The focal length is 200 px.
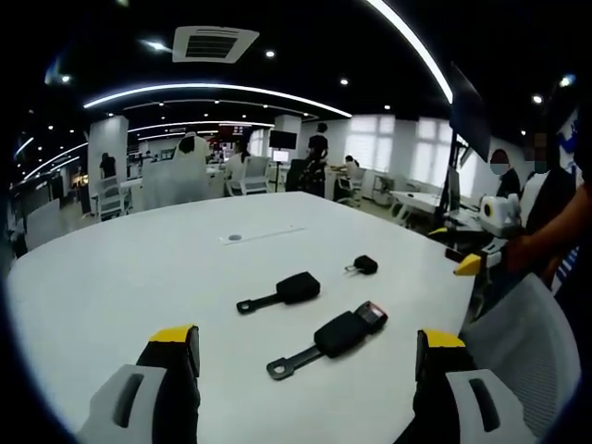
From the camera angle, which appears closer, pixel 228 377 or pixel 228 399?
pixel 228 399

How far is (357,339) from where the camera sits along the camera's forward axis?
258 millimetres

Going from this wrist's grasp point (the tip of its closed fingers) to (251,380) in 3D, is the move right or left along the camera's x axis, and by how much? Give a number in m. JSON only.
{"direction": "left", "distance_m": 0.076}

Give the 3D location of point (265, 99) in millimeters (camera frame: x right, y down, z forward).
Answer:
(-1122, -3742, 4232)

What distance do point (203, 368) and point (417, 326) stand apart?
1.207 ft

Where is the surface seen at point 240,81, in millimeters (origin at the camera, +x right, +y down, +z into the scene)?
(-1452, -3412, 3078)

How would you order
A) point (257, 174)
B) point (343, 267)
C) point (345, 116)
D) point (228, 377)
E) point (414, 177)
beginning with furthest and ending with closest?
point (345, 116) > point (414, 177) > point (257, 174) > point (343, 267) > point (228, 377)

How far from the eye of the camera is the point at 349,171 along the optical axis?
3.963 m

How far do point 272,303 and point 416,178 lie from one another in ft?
13.556

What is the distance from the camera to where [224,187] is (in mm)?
2974

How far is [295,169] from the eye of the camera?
9.663ft

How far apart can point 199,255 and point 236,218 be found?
31.3 centimetres

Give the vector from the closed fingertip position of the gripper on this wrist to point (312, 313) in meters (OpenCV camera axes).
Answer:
(0.006, 0.075, 0.218)

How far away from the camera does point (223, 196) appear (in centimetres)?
302.2

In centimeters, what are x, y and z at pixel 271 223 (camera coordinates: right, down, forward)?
(-13.4, -5.7, 73.8)

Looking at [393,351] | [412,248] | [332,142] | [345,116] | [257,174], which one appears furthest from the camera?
[332,142]

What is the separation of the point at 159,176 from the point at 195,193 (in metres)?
0.291

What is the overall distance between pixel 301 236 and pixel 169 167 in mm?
1034

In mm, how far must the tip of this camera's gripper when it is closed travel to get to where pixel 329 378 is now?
166

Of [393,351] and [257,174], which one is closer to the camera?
[393,351]

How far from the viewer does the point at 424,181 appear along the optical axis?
3360 mm

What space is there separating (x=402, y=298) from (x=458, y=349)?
35.6cm

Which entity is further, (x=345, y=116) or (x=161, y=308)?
(x=345, y=116)

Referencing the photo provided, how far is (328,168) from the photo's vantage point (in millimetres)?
4018

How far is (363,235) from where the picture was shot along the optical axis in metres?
0.701

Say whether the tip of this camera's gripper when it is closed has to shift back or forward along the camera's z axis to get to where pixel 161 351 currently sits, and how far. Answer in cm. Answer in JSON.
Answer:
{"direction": "back", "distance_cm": 5.3}

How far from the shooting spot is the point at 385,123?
371.3cm
